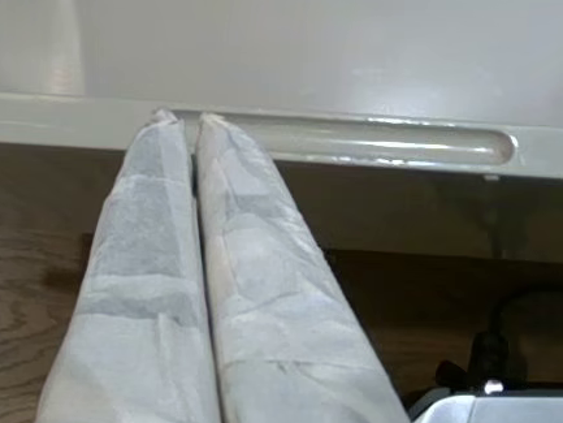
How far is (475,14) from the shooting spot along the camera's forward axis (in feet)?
1.82

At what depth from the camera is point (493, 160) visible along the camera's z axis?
0.32 metres

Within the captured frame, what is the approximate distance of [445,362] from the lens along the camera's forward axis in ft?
2.83

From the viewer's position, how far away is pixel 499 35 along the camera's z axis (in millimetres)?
554

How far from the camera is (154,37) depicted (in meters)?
0.52

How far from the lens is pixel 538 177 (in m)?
0.32

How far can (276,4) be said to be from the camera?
53.4 cm

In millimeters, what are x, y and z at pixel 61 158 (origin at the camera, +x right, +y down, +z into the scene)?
(-82, -20, 310)

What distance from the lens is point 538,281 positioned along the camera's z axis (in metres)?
0.93

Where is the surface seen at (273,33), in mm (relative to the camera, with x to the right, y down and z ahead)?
(-6, -110, 531)

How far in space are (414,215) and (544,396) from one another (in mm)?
345
